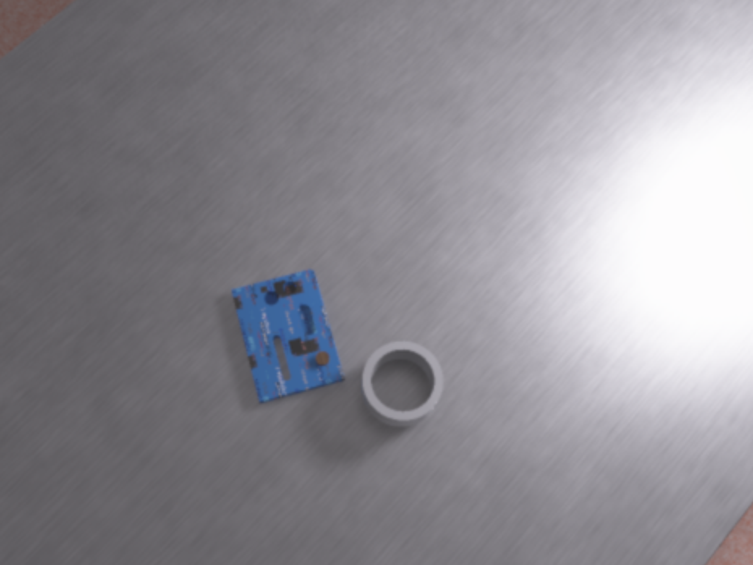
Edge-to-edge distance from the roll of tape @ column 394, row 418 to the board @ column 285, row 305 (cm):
2.2
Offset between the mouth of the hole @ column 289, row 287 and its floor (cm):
0.8
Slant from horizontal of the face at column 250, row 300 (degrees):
0
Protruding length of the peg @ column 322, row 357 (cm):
0.7
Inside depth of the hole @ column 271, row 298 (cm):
1.1
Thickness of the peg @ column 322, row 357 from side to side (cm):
1.7
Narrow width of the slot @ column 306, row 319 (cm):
1.6
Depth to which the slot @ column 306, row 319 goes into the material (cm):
0.7
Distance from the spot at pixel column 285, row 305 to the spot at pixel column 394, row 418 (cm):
20.5
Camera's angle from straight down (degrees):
20
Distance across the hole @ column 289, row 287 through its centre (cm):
1.7
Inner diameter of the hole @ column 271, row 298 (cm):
1.9
